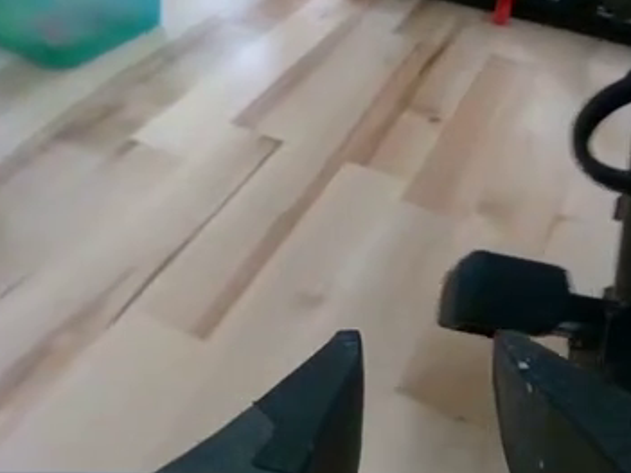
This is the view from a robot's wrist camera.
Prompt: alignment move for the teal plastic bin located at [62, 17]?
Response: The offset is 227mm left and 73mm up.

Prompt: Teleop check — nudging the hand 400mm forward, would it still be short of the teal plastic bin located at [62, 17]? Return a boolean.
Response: False

